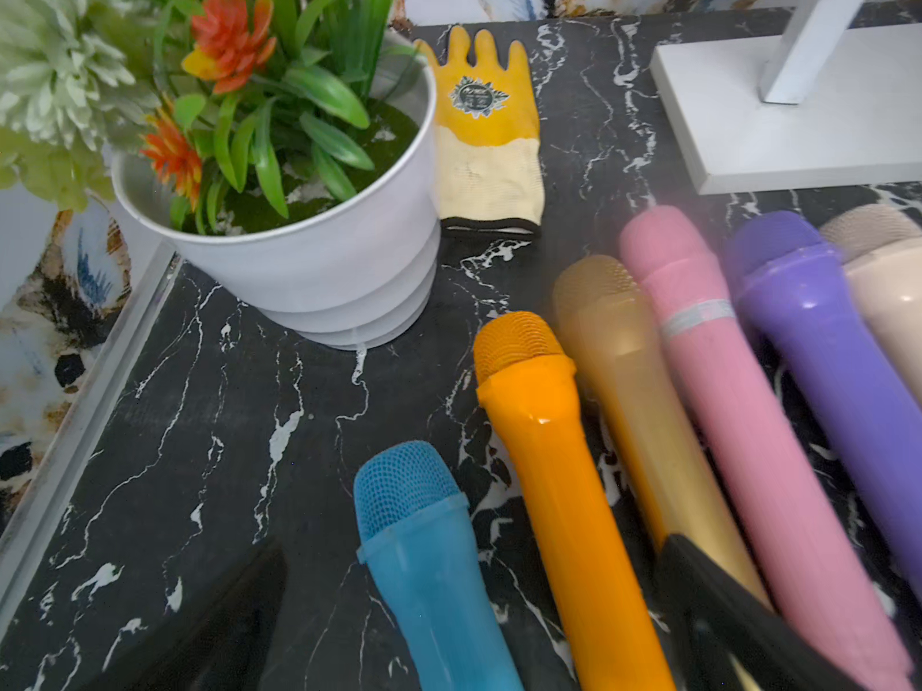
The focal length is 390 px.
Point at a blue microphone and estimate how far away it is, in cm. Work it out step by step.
Location: (429, 568)
Opposite edges: (379, 592), (477, 562)
Span in the image = √((477 − 379)² + (592 − 562)²) = 102 px
Actual span ≈ 3.9 cm
Depth = focal length × actual span ÷ span in the image = 390 × 3.9 ÷ 102 = 14.9 cm
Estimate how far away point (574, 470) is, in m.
0.165
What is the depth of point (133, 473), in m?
0.211
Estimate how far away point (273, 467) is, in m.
0.208
